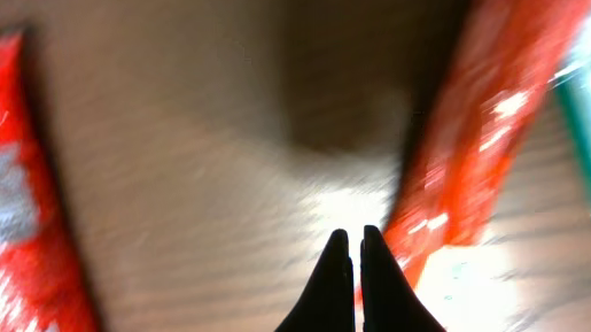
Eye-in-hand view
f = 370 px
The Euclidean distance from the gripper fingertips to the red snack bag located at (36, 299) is 10.9 centimeters.
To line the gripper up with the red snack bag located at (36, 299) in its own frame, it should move 10.3 centimeters to the left and 3.3 centimeters down.
